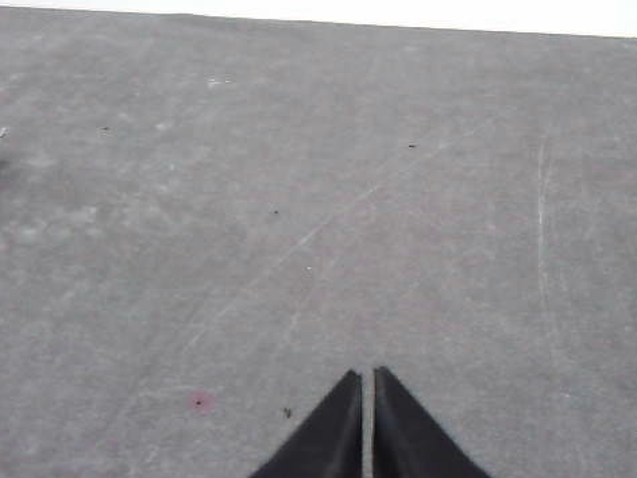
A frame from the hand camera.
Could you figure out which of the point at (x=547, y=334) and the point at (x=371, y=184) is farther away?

The point at (x=371, y=184)

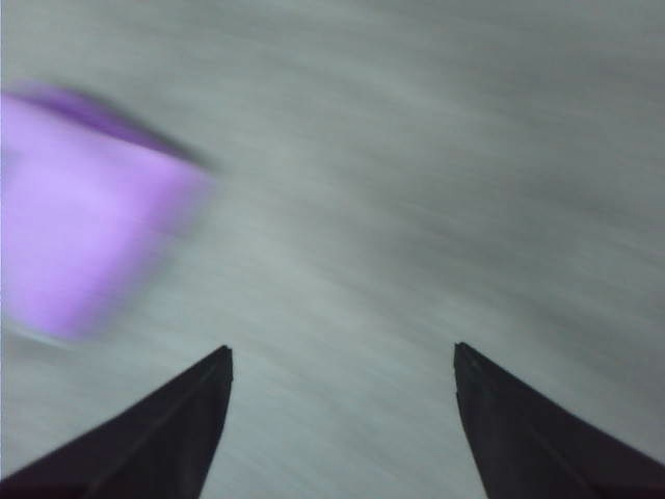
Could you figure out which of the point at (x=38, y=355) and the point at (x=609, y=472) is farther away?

The point at (x=38, y=355)

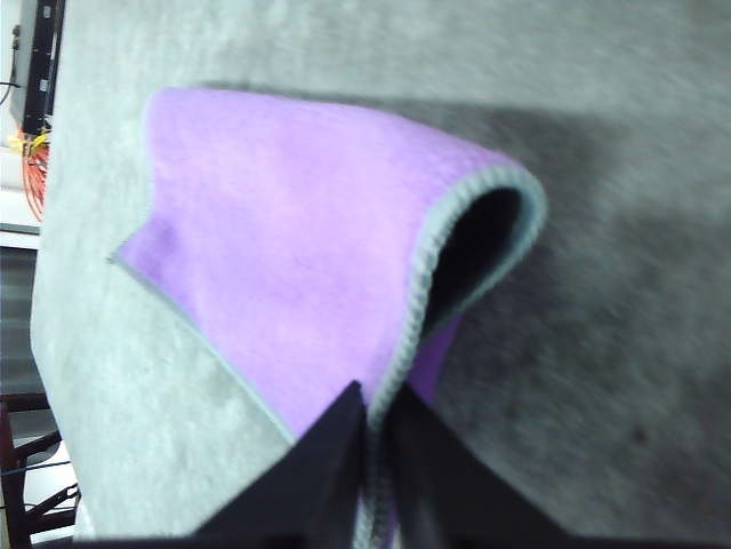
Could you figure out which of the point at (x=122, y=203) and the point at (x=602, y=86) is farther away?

The point at (x=122, y=203)

